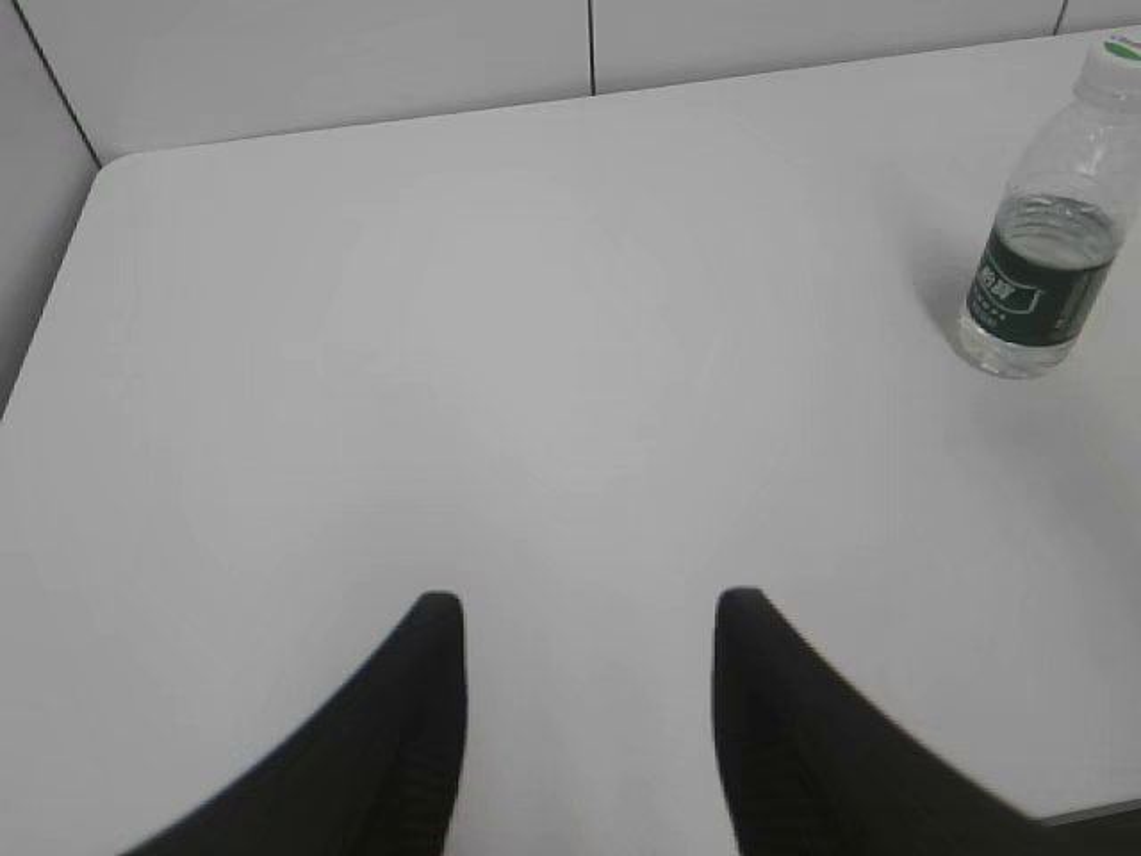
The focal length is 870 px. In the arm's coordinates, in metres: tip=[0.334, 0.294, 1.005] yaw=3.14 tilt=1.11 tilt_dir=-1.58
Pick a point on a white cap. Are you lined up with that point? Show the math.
White cap: at (1111, 72)
Spot straight below the gripper: below the image
Gap right in the image ~ 0.225 m
Gap up in the image ~ 0.303 m
Image right, in the arm's axes = (cos(yaw), sin(yaw)) = (cos(3.14), sin(3.14)) = (-1.000, 0.002)
Image up, in the arm's axes = (-sin(yaw), cos(yaw)) = (-0.002, -1.000)
Move = gap right * image right + gap up * image up = 0.225 * (-1.000, 0.002) + 0.303 * (-0.002, -1.000) = (-0.226, -0.303) m
New position = tip + move = (0.334, 0.294) + (-0.226, -0.303) = (0.108, -0.009) m
Distance to move = sqrt((-0.226)**2 + (-0.303)**2) = 0.378 m
Lined up (within 0.02 m)? 0.378 >= 0.02, so no
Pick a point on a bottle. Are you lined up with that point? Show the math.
Bottle: at (1067, 213)
Spot straight below the gripper: below the image
Gap right in the image ~ 0.222 m
Gap up in the image ~ 0.282 m
Image right, in the arm's axes = (cos(yaw), sin(yaw)) = (cos(3.14), sin(3.14)) = (-1.000, 0.002)
Image up, in the arm's axes = (-sin(yaw), cos(yaw)) = (-0.002, -1.000)
Move = gap right * image right + gap up * image up = 0.222 * (-1.000, 0.002) + 0.282 * (-0.002, -1.000) = (-0.223, -0.282) m
New position = tip + move = (0.334, 0.294) + (-0.223, -0.282) = (0.111, 0.012) m
Distance to move = sqrt((-0.223)**2 + (-0.282)**2) = 0.360 m
Lined up (within 0.02 m)? 0.360 >= 0.02, so no
